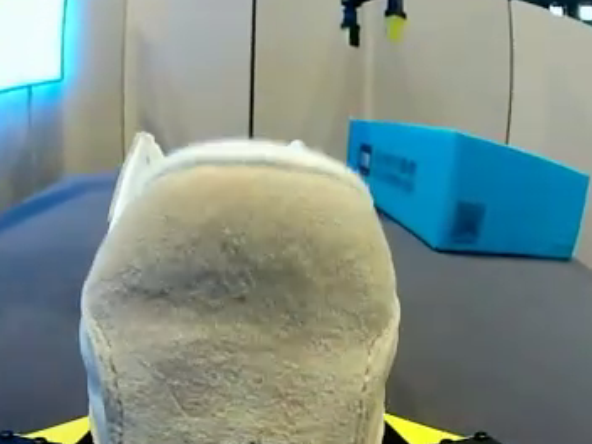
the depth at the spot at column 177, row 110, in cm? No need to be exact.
It's about 171 cm away.

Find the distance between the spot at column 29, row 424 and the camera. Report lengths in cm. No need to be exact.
I'd say 11 cm.

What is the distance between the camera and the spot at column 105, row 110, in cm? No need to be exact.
Looks like 172 cm.

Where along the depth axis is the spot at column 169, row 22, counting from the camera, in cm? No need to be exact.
About 158 cm from the camera.

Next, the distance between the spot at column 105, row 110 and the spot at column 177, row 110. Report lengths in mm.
Approximately 446 mm.

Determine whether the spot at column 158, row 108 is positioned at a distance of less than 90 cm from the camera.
no

